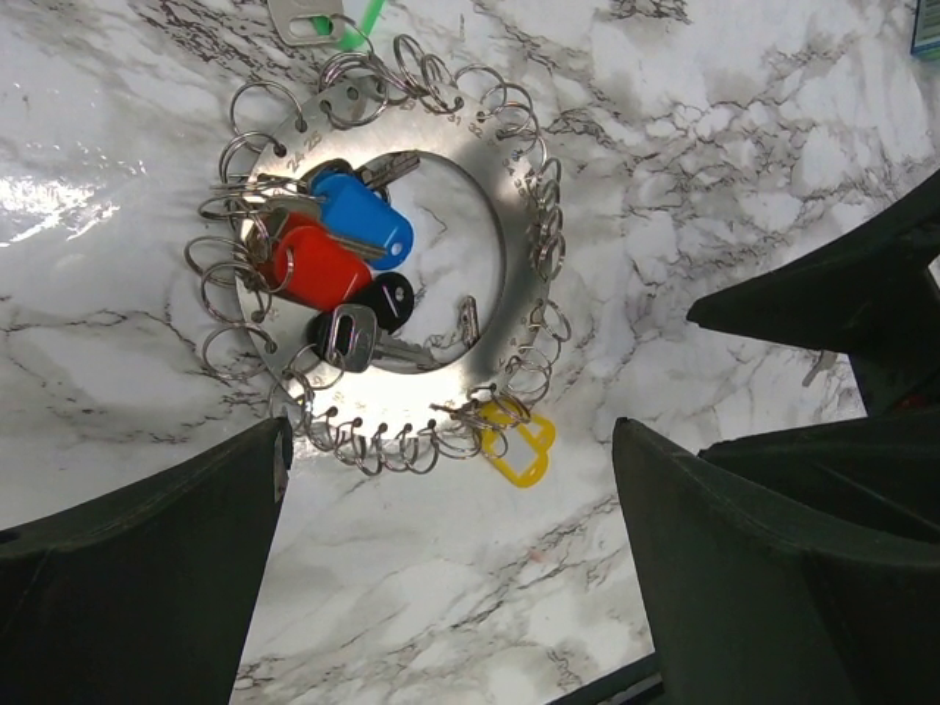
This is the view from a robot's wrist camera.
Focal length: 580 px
Q: Quick one, camera's view: which side of the red tag at (316, 270) is closer to the gripper, left or right?
A) right
B) left
A: A) right
Q: From the camera's view, which side of the yellow tag at (517, 448) should you push, left or right, to slide it away from the blue tag at (364, 221)?
A) right
B) left
A: B) left
Q: From the camera's view, which side of the yellow tag at (517, 448) should I push, left or right, to slide it toward the red tag at (316, 270)?
A) right
B) left
A: A) right
